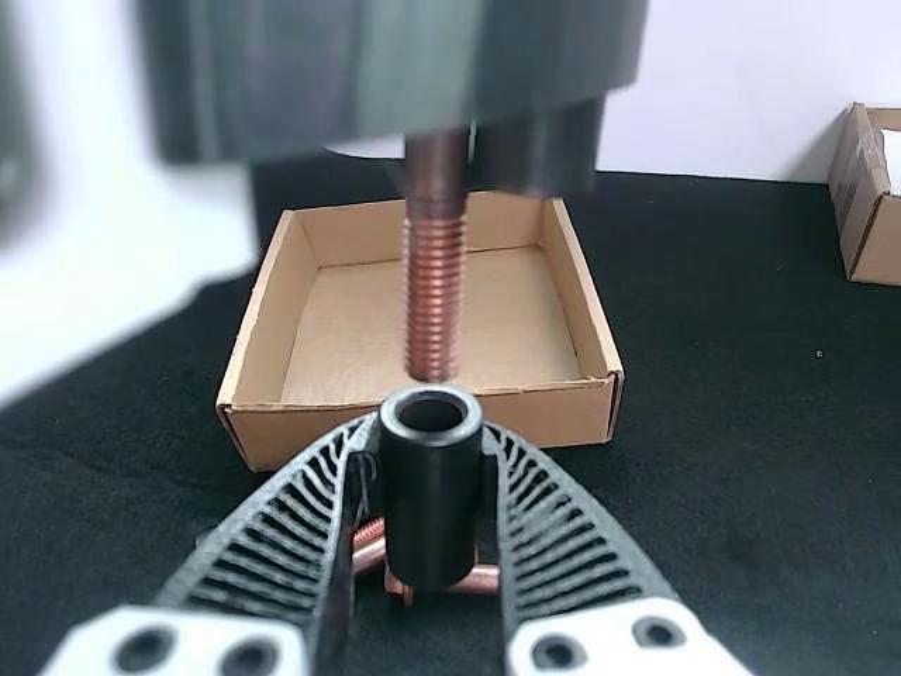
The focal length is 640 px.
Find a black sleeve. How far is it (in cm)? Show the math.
Pixel: (430, 514)
Edge pixels: (380, 488), (482, 488)
Span in pixels = 482 - 380 = 102 px
Real span ≈ 2.0 cm
Depth = focal length × real span / span in pixels = 640 × 2.0 / 102 = 12.5 cm
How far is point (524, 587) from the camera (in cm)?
8.7
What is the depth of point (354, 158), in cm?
49.3
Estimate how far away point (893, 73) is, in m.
0.356
